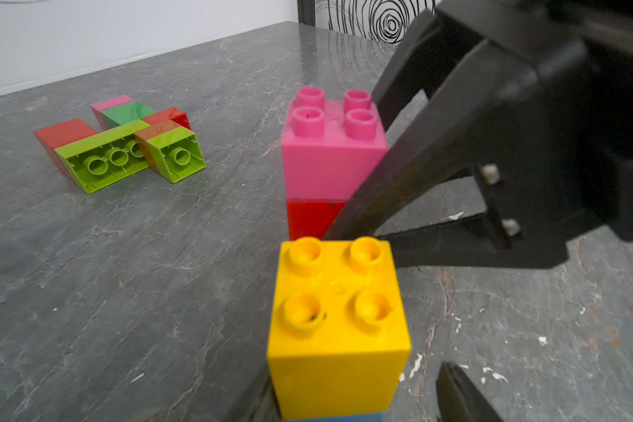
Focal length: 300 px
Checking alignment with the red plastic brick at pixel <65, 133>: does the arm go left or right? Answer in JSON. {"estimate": "left"}
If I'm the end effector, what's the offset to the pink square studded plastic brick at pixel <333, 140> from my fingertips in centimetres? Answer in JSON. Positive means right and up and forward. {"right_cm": -0.9, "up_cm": 6.6, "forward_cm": 2.8}
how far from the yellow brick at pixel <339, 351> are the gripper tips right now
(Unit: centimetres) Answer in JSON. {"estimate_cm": 3.5}
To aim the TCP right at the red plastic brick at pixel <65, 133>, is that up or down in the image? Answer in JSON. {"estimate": "up"}
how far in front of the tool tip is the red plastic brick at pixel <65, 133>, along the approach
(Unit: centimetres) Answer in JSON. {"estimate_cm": 18.4}
